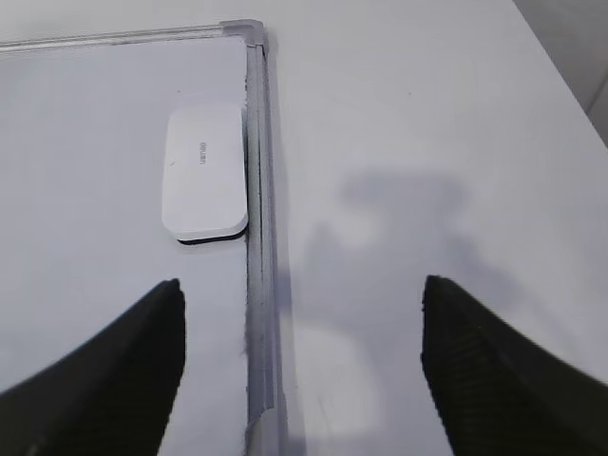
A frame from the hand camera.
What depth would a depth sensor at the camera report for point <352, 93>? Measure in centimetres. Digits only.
46
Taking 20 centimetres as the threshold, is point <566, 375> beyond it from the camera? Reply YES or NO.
NO
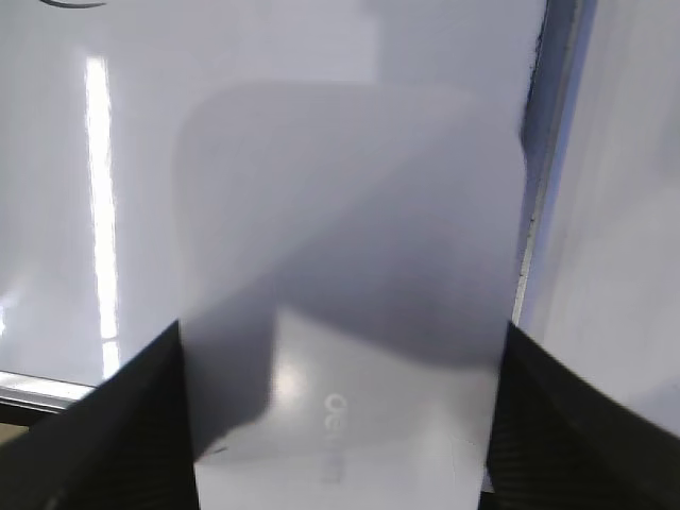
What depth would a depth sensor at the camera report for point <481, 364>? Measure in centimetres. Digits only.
10
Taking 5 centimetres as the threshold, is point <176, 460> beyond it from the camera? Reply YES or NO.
YES
